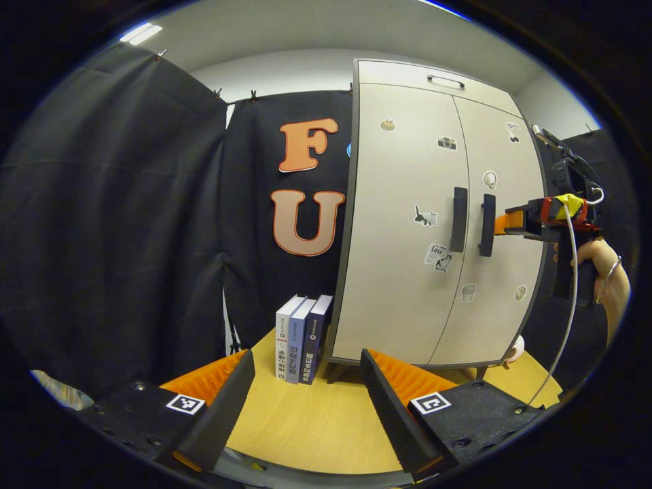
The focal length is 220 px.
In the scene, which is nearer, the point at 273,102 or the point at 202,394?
the point at 202,394

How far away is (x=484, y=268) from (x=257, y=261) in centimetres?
95.1

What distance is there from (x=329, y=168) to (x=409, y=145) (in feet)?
1.76

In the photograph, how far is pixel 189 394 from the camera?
68 mm

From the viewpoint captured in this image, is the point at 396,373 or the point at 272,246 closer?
the point at 396,373

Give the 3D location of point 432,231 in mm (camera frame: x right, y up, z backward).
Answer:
(226, 32, -418)

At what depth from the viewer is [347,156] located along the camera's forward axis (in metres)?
0.89

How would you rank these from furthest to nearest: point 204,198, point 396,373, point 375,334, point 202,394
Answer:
point 204,198
point 375,334
point 396,373
point 202,394

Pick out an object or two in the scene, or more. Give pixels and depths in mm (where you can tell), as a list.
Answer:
- wooden table [310,422]
- small pale plush toy [514,350]
- pale double-door shoe cabinet [399,258]: 438 mm
- drawer handle [445,81]

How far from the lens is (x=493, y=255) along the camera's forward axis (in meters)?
0.38

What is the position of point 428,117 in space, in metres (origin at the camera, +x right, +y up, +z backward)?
(0.256, 0.350, -0.401)

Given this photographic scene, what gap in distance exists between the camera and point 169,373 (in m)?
0.60

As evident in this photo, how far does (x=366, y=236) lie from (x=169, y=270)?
2.504ft

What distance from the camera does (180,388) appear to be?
2.79 inches

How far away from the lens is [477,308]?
0.40 meters

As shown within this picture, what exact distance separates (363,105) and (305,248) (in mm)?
692

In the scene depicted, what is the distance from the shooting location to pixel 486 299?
1.284 ft

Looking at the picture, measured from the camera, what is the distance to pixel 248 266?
1.03 metres
